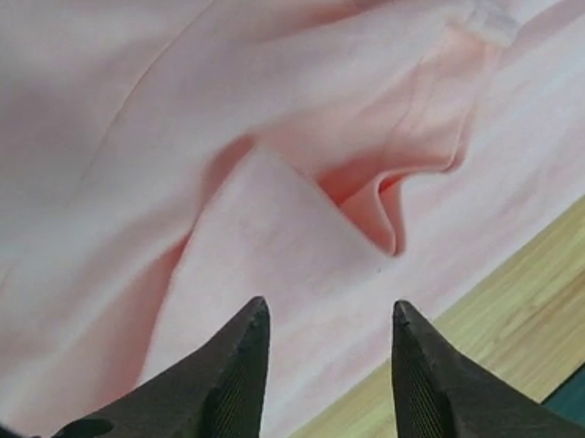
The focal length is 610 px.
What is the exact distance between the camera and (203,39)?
187 millimetres

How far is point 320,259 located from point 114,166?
0.086m

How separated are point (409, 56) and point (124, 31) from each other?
3.82 inches

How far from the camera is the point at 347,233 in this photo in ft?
0.771

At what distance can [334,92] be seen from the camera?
21.0 centimetres

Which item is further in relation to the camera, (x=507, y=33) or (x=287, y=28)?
(x=507, y=33)

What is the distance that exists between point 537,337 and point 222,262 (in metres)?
0.191

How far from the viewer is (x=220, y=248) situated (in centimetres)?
21.7

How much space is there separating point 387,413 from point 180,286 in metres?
0.139

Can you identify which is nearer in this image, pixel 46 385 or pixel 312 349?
pixel 46 385

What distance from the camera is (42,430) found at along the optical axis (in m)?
0.218

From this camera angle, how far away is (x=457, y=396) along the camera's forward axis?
89mm

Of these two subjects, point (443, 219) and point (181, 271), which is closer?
point (181, 271)

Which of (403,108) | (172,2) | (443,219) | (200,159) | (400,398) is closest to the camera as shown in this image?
(400,398)

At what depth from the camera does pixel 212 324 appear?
22.7cm

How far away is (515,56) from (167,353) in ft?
0.573

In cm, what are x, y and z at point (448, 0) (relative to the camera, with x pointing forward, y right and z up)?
(20.9, 5.4, 7.6)

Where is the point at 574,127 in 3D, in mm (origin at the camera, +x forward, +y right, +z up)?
(261, 125, 41)

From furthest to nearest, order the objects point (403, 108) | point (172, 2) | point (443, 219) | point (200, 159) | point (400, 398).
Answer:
point (443, 219) > point (403, 108) > point (200, 159) > point (172, 2) > point (400, 398)

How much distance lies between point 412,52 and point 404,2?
0.017 metres

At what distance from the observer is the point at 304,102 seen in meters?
0.207

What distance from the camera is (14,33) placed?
168 millimetres

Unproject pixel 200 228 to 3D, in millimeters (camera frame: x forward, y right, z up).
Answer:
(212, -31, -3)
